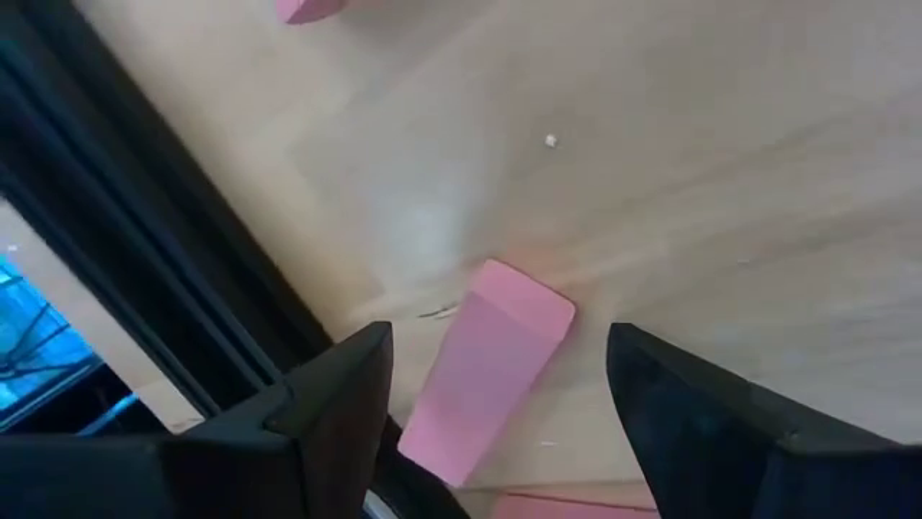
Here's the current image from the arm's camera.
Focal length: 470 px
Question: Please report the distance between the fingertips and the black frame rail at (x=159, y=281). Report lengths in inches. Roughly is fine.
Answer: 5 inches

